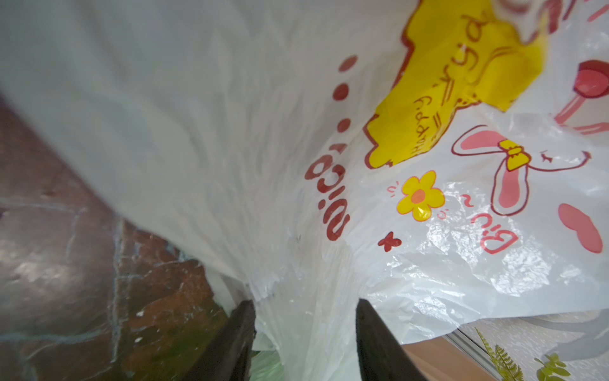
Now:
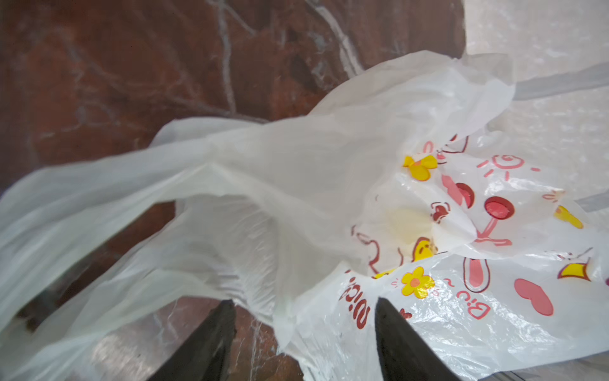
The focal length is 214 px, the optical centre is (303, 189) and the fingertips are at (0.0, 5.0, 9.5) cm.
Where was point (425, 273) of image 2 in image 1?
[436, 185]
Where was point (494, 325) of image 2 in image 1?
[511, 262]
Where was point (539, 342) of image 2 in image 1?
[567, 285]
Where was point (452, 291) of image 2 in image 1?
[467, 214]
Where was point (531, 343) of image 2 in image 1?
[555, 286]
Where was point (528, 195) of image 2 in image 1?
out of view
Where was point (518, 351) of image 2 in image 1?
[531, 295]
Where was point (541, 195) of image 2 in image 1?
out of view
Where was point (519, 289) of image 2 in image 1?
[564, 217]
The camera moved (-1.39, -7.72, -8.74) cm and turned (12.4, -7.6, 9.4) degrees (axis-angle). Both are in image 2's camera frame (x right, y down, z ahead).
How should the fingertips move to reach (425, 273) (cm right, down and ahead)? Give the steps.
Match in image 1: (436, 185)
Lens distortion: small
With the camera's turn undone = (436, 185) rotated by (-12.4, 7.6, -9.4) degrees = (482, 207)
Parallax in y = 207 - 273 = -66 px
Pixels from centre = 207 - 189 = 18 px
Depth = (focal length × move down - pixels from centre × move ahead) / parallax = (214 × (-7.72) - 18 × (-8.74)) / (-66) = (-1652.08 - (-157.32)) / (-66) = -1494.76 / (-66) = 22.6 cm
Right of the camera ≈ 13.0 cm
Down from the camera ≈ 8.3 cm
From the fingertips = (right, down, depth) - fingertips = (13.0, 8.3, 22.6) - (0.0, 5.0, 9.5) = (13.0, 3.3, 13.1) cm
Is that point where the fingertips would close? no
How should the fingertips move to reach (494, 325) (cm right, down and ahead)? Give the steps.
Match in image 1: (511, 262)
Lens distortion: small
With the camera's turn undone = (511, 262) rotated by (-12.4, 7.6, -9.4) degrees = (618, 288)
Parallax in x = 618 - 494 = 124 px
Pixels from centre = 618 - 303 = 315 px
Depth = (focal length × move right - pixels from centre × move ahead) / parallax = (214 × (-1.39) - 315 × (-8.74)) / 124 = (-297.46 - (-2753.1)) / 124 = 2455.64 / 124 = 19.8 cm
Right of the camera ≈ 17.8 cm
Down from the camera ≈ 11.9 cm
From the fingertips = (right, down, depth) - fingertips = (17.8, 11.9, 19.8) - (0.0, 5.0, 9.5) = (17.8, 6.9, 10.3) cm
Is that point where the fingertips would close? no
